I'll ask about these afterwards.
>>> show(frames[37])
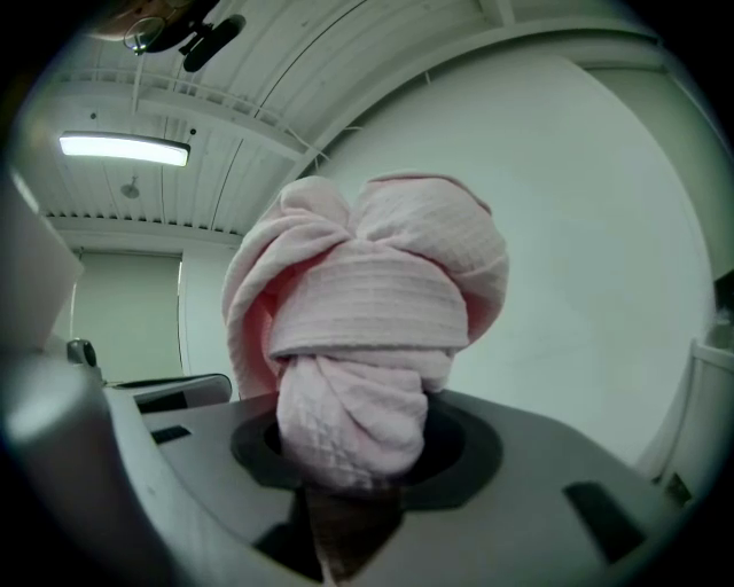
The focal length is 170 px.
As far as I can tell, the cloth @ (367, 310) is 7.4 centimeters from the camera.
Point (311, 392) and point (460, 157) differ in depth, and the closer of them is point (311, 392).
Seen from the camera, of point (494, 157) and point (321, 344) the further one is point (494, 157).
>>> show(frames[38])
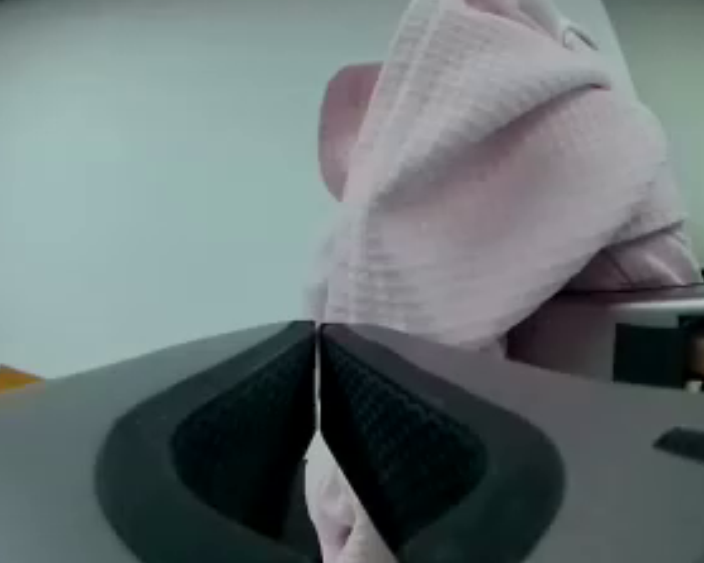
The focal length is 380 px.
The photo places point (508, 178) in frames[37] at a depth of 55.9 centimeters.
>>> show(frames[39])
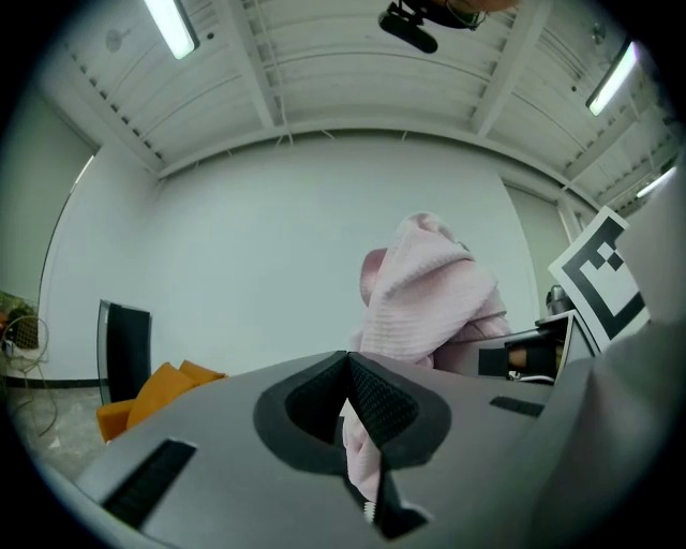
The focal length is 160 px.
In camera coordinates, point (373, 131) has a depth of 127.6 centimeters.
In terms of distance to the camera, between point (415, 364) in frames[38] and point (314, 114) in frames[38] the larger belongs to point (314, 114) in frames[38].
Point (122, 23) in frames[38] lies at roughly 130.5 centimeters from the camera.
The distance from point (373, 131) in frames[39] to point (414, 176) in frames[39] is 68.0 centimeters.
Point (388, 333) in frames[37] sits 7.1 centimeters from the camera.
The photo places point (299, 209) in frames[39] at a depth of 109.3 centimeters.
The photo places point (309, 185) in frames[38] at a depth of 132.0 centimeters.
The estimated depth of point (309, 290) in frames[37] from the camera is 7.9 centimeters.
